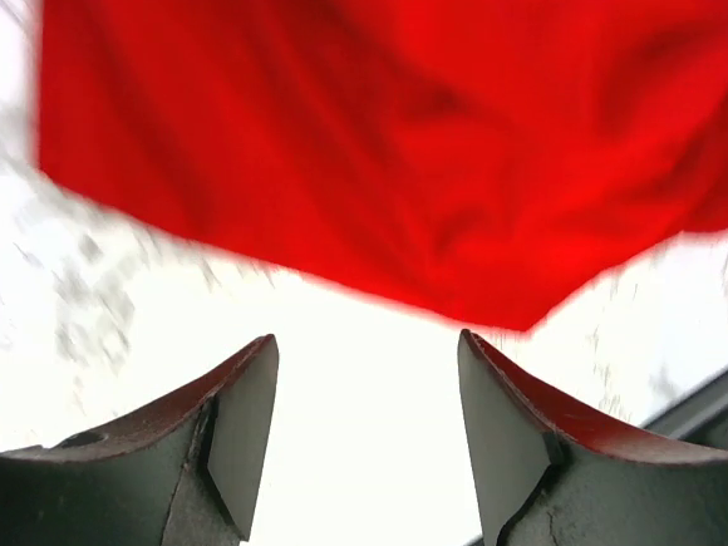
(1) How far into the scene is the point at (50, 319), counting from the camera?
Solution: 19.8 centimeters.
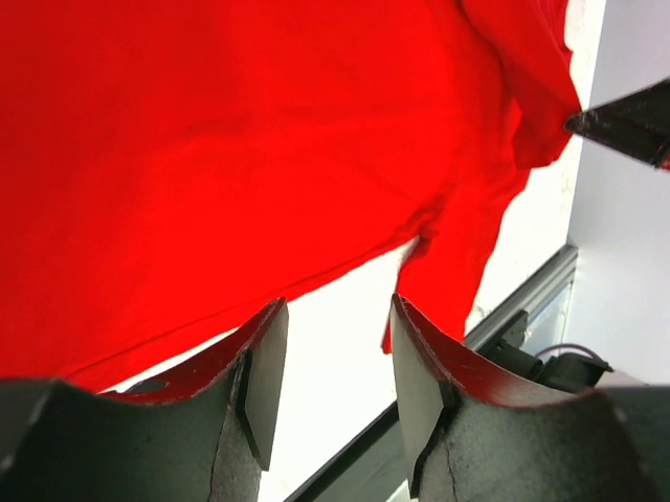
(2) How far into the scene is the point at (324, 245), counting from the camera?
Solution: 31.0 centimeters.
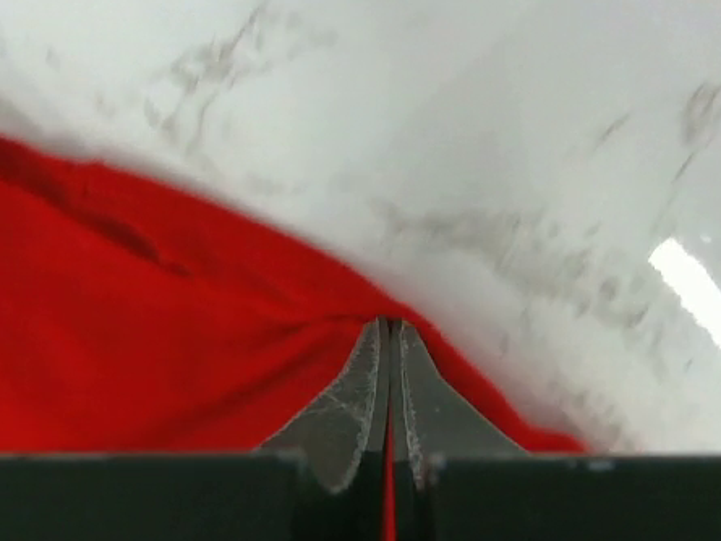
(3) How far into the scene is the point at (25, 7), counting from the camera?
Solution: 17.3 centimeters.
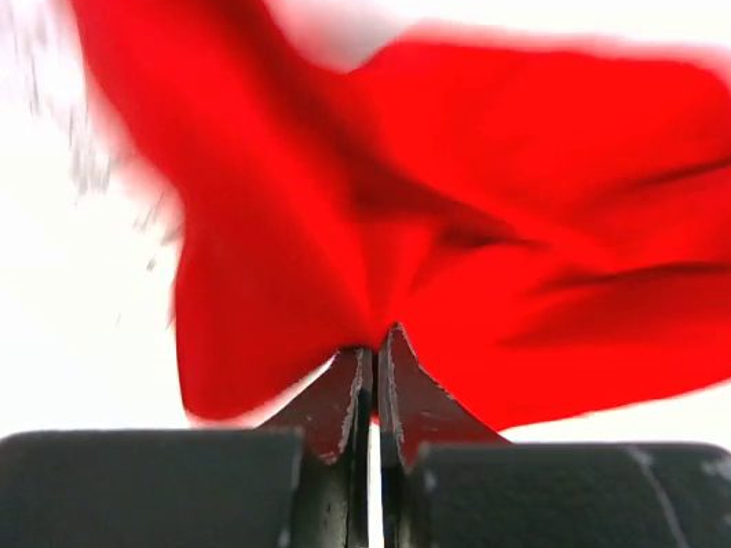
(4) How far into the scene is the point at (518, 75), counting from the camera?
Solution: 31.2 centimeters.
